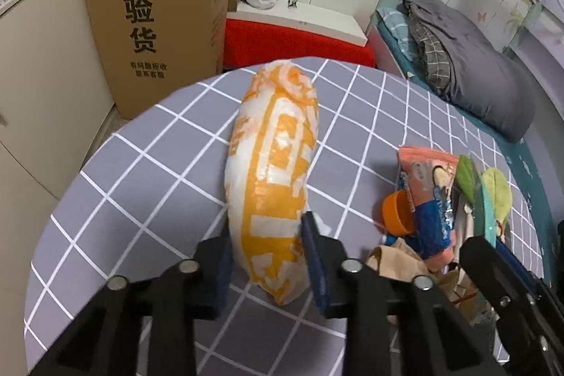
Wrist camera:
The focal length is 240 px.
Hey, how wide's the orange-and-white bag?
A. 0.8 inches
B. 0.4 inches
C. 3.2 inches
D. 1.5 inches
D
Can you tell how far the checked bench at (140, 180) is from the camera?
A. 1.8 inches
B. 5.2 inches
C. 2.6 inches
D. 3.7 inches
B
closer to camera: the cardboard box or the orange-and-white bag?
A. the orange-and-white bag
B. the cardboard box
A
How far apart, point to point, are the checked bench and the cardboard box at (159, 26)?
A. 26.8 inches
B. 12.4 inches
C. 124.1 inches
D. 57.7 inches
A
